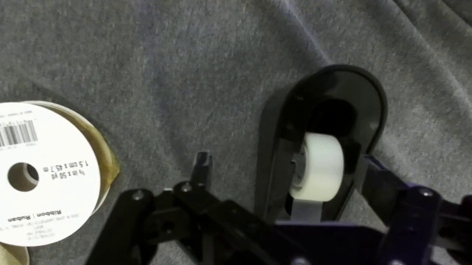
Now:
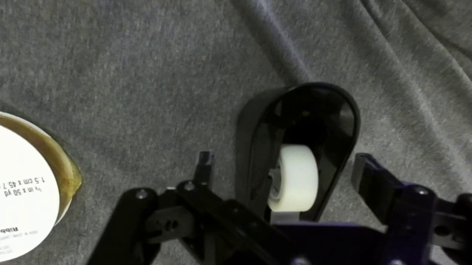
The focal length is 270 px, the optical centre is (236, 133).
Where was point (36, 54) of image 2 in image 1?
[85, 51]
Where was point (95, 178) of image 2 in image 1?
[131, 167]
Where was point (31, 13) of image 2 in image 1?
[82, 14]
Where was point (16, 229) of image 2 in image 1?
[59, 212]
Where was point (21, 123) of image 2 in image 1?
[68, 113]
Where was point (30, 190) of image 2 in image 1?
[74, 173]
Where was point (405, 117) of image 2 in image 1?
[438, 106]
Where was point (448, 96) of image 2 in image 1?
out of view
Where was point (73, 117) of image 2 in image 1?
[114, 108]
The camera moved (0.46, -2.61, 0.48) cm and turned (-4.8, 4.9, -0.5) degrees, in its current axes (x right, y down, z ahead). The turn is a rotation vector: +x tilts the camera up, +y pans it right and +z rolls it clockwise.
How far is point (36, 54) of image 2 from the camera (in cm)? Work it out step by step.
Same point in image 1: (85, 51)
Lens distortion: small
Without the rotation = (85, 51) rotated by (4.8, -4.9, 0.5) degrees = (49, 19)
Shift in y = 19 - 54 = -35 px
Pixels from centre = 19 - 133 = -114 px
Depth = (focal length · move down - pixels from centre · move ahead) / shift = (270 · (-2.61) - (-114) · 0.48) / (-35) = (-704.7 - (-54.72)) / (-35) = -649.98 / (-35) = 18.6 cm
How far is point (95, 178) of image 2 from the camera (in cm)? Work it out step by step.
Same point in image 1: (131, 167)
Lens distortion: small
Without the rotation = (131, 167) rotated by (4.8, -4.9, 0.5) degrees = (104, 144)
Shift in y = 144 - 178 = -34 px
Pixels from centre = 144 - 133 = 11 px
Depth = (focal length · move down - pixels from centre · move ahead) / shift = (270 · (-2.61) - 11 · 0.48) / (-34) = (-704.7 - 5.28) / (-34) = -709.98 / (-34) = 20.9 cm
